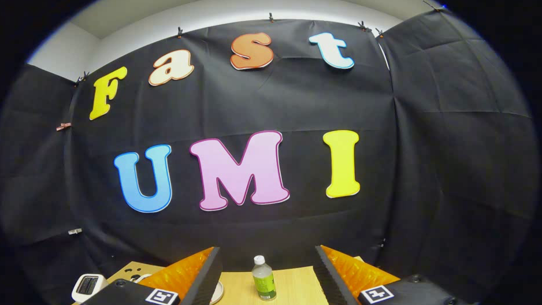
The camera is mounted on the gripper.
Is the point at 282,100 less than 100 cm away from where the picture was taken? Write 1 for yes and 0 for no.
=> 1
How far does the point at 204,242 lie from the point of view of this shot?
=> Maybe 69.1 cm.
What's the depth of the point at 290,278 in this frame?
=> I'd say 55.3 cm.
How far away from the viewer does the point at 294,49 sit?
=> 81.7 cm or so.
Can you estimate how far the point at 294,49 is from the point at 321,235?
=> I'd say 101.9 cm.
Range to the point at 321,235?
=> 73.0 cm, roughly.
